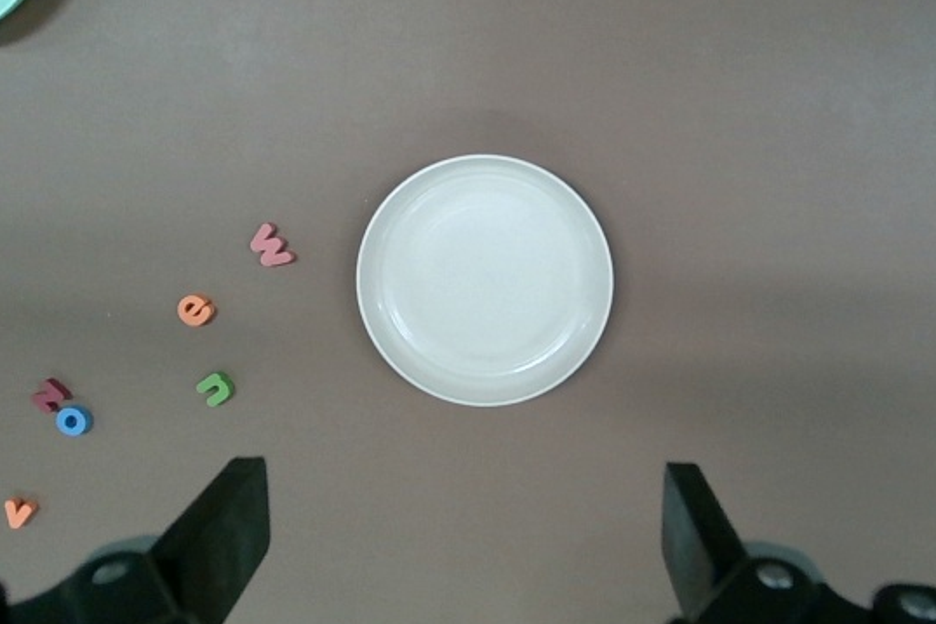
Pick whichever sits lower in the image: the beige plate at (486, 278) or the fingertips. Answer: the fingertips
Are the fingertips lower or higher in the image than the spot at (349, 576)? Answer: higher
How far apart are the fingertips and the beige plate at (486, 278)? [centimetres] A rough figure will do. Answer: 38
